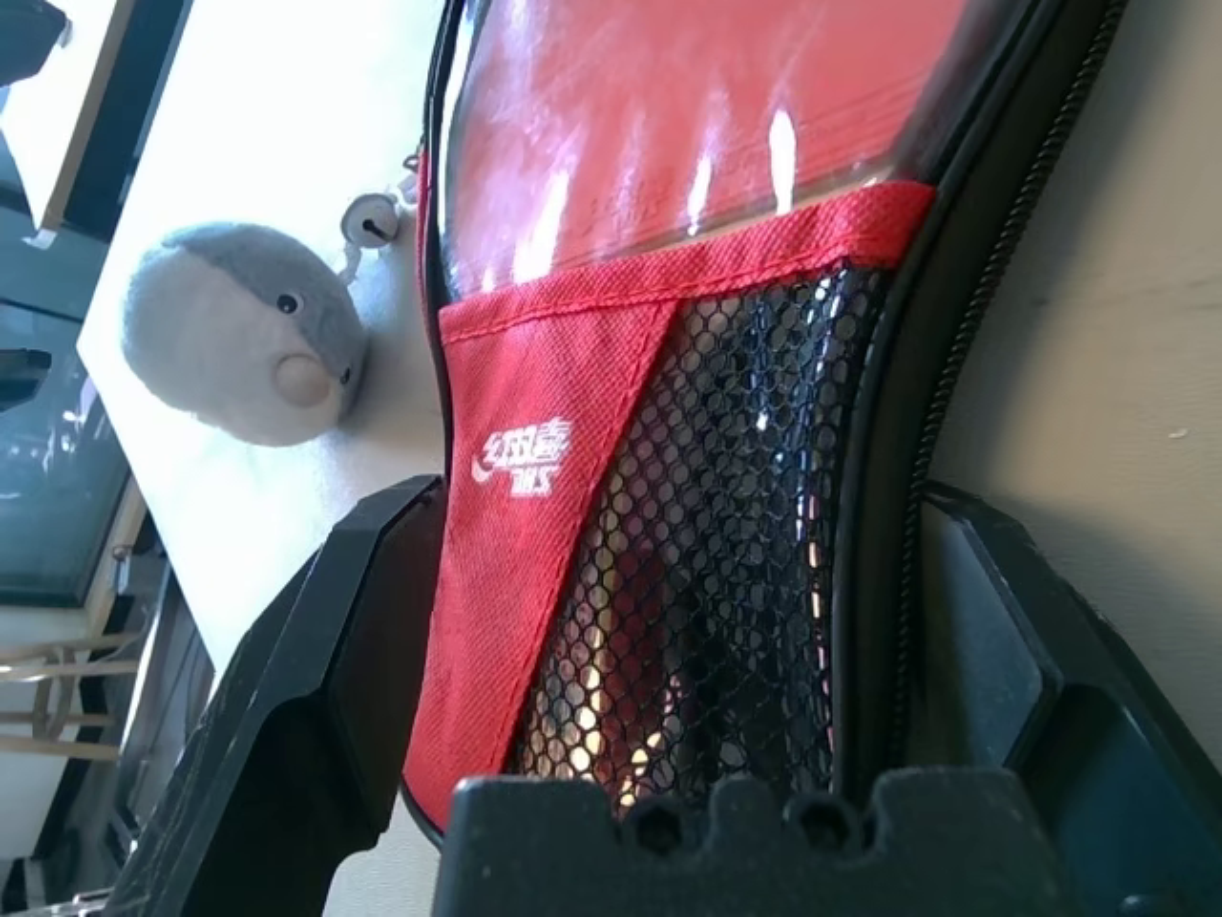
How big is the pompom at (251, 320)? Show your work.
Actual size ≈ 6.8 cm
Edges: (204, 420), (292, 236)
Apparent size = √((292 - 204)² + (420 - 236)²) = 204 px
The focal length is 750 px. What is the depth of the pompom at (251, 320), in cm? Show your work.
Depth = focal length · actual size / apparent size = 750 · 6.8 / 204 = 25.0 cm
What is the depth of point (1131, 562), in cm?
9.5
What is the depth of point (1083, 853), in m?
0.074
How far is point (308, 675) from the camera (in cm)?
7.6
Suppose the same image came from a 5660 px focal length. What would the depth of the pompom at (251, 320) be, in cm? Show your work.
Depth = focal length · actual size / apparent size = 5660 · 6.8 / 204 = 188.7 cm
